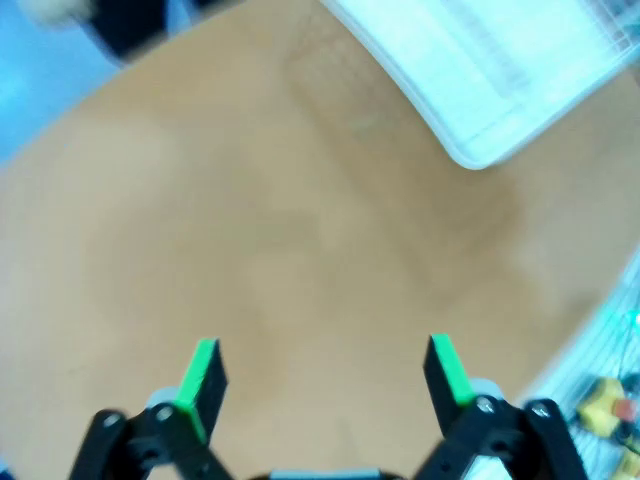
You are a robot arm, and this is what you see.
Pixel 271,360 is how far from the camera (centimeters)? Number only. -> 32.7
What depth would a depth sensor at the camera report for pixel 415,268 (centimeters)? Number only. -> 35.6
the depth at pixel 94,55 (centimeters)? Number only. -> 115.4
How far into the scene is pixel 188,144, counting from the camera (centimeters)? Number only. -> 33.9
